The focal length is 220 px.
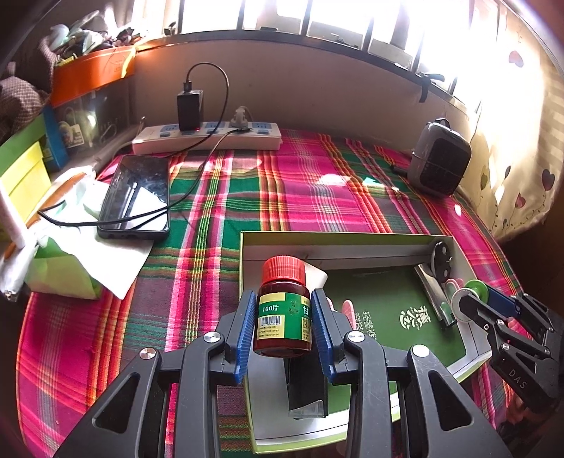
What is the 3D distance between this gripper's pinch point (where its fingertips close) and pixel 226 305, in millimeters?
50

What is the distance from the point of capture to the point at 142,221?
173 mm

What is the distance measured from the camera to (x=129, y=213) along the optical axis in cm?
17.1

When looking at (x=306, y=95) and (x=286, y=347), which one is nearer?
(x=286, y=347)

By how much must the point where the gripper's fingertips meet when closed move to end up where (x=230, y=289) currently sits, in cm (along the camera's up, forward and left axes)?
(-0.4, 3.3, 4.0)

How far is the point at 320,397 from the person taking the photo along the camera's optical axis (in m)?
0.09

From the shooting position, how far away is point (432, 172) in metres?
0.30

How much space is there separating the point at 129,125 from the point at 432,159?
66.3 cm

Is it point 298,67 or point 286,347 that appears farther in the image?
point 298,67

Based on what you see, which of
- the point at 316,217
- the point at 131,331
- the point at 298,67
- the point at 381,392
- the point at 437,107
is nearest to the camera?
the point at 381,392

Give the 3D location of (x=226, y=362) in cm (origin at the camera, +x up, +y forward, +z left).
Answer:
(-4.7, 7.1, 2.1)

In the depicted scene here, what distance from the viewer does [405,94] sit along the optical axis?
0.38 m

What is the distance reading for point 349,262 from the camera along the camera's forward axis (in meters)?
0.19

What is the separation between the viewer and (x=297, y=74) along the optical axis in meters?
0.36

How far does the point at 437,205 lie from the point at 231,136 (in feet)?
1.24

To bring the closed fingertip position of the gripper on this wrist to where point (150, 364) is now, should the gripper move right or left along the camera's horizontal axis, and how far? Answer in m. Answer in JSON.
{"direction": "left", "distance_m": 0.047}

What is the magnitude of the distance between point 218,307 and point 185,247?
0.07 metres

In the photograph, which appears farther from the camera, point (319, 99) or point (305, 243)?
point (319, 99)

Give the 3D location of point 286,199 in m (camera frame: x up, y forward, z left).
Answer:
(0.045, 0.245, -0.006)

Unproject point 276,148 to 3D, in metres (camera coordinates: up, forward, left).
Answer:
(0.149, 0.332, 0.008)

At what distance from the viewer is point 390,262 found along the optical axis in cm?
20.1

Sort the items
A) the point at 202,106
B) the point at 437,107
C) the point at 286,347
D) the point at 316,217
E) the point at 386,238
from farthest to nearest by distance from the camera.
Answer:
the point at 437,107 → the point at 202,106 → the point at 316,217 → the point at 386,238 → the point at 286,347

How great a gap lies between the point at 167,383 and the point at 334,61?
543 mm

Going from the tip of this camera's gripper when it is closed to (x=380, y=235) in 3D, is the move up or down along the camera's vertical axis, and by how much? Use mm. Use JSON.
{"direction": "up", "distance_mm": 39}

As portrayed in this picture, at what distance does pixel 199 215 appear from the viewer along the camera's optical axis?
211 millimetres

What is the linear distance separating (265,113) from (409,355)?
49.4cm

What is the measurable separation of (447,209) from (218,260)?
15.98 inches
